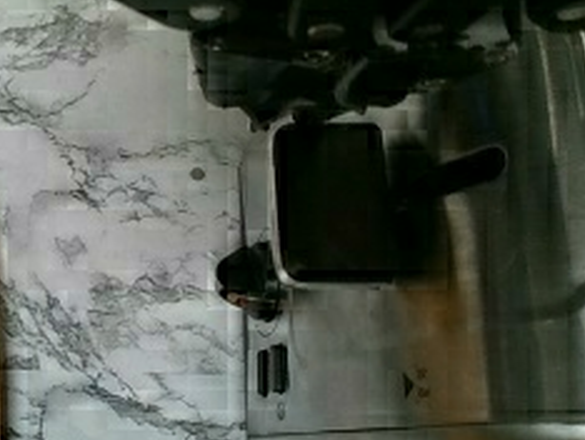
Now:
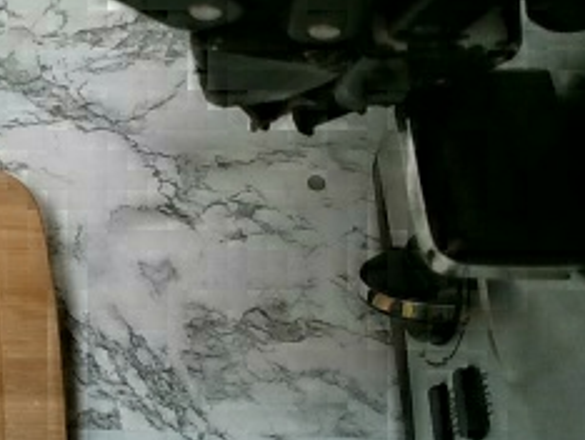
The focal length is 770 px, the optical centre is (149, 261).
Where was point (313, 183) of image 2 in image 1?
[195, 174]
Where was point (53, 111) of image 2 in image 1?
out of view
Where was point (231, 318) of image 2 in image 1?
[125, 284]
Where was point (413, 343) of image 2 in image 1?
[251, 318]
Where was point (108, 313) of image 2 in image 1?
[30, 279]
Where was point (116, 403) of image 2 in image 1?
[35, 350]
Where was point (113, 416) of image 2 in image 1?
[33, 360]
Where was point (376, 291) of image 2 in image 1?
[227, 289]
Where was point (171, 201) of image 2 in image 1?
[82, 187]
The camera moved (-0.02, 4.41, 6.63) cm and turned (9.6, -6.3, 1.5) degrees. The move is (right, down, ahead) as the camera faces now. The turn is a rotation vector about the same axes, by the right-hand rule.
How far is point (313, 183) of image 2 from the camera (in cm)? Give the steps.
Same point in image 1: (195, 174)
Lens distortion: small
With the camera's turn undone = (195, 174) rotated by (-9.6, 6.3, -1.5) degrees = (280, 301)
Parallax in y = 301 − 183 = 118 px
Pixels from centre = 301 − 261 = 40 px
Depth = (focal length × move down − pixels from centre × move ahead) ÷ parallax = (770 × 4.41 − 40 × 6.63) ÷ 118 = (3395.7 − 265.2) ÷ 118 = 3130.5 ÷ 118 = 26.5 cm
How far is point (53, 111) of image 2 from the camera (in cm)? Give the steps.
Same point in image 1: out of view, so can't triangulate
Depth by eye ≈ 27.1 cm
